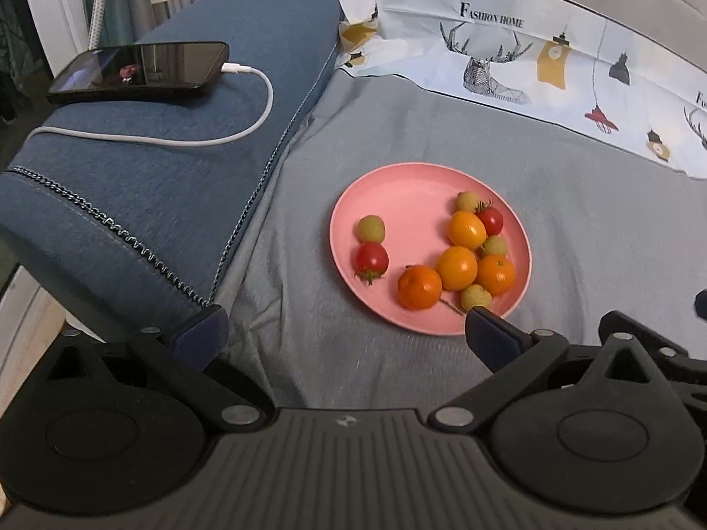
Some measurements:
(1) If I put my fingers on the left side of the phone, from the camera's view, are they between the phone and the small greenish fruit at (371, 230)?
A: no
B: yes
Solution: A
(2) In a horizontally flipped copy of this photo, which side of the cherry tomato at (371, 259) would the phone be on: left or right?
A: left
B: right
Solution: B
